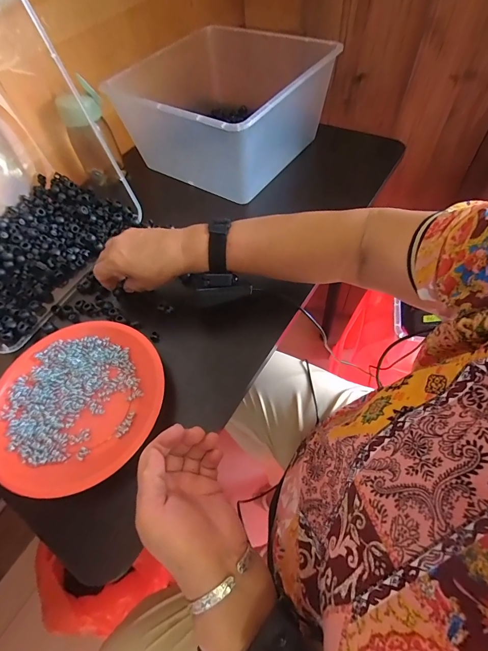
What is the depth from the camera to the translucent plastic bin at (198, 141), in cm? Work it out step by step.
Opposite edges: (100, 87), (327, 87)
Actual span across the view ≈ 40.9 cm
Span in the image = 327 - 100 = 227 px
Focal length ≈ 330 px
Depth = focal length · actual span / span in the image = 330 · 40.9 / 227 = 59.5 cm
